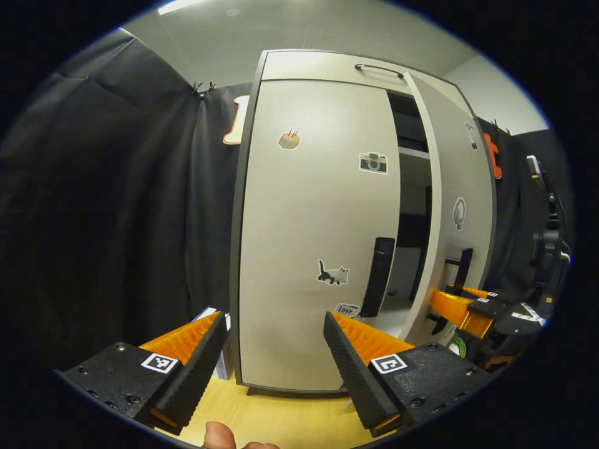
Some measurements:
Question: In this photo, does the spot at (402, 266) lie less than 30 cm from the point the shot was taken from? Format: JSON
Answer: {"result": false}

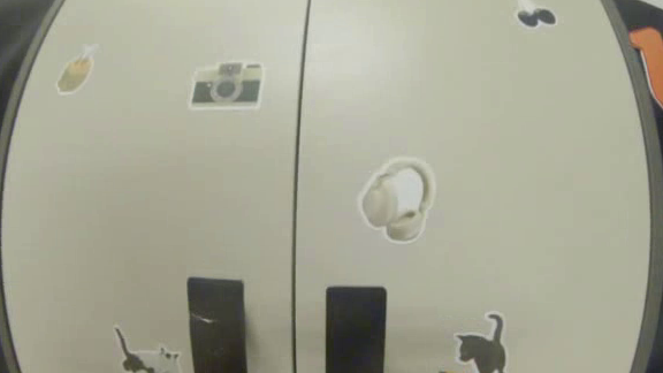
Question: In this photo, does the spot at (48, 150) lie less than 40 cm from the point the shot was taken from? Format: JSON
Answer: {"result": true}

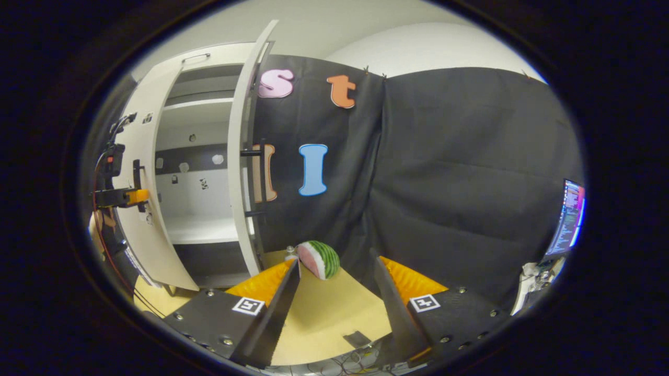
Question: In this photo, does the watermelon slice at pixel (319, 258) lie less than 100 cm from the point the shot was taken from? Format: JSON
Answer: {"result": true}

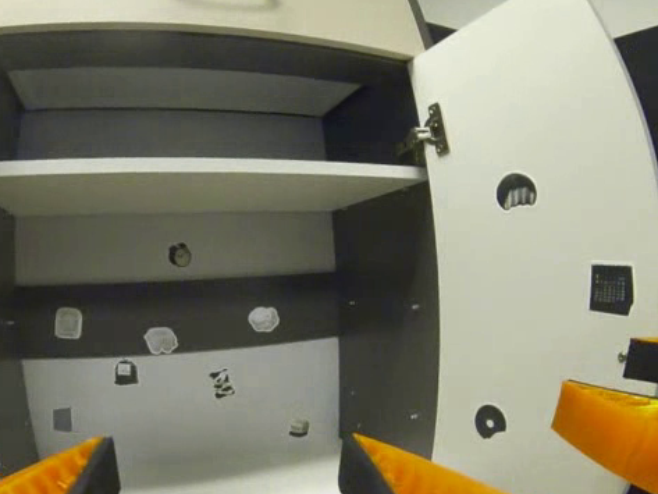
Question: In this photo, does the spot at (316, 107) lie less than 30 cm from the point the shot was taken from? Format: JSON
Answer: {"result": false}

